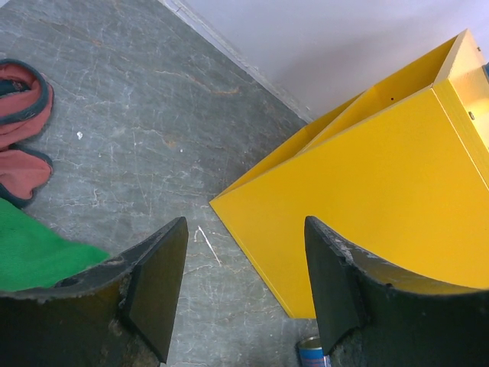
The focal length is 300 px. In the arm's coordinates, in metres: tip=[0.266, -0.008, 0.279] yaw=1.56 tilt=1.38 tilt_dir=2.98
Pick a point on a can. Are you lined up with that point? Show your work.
Can: at (311, 355)
Spot straight below the gripper: (101, 280)
Gap right in the image ≈ 0.310 m
Gap up in the image ≈ -0.091 m
Image right, in the arm's axes = (cos(yaw), sin(yaw)) = (cos(1.56), sin(1.56)) = (0.011, 1.000)
Image up, in the arm's axes = (-sin(yaw), cos(yaw)) = (-1.000, 0.011)
Move = gap right · image right + gap up · image up = 0.310 · (0.011, 1.000) + (-0.091) · (-1.000, 0.011) = (0.094, 0.309) m
New position = tip + move = (0.266, -0.008) + (0.094, 0.309) = (0.360, 0.301) m
Length of the move = √(0.094² + 0.309²) = 0.323 m
Lined up (within 0.02 m)? 0.323 ≥ 0.02, so no
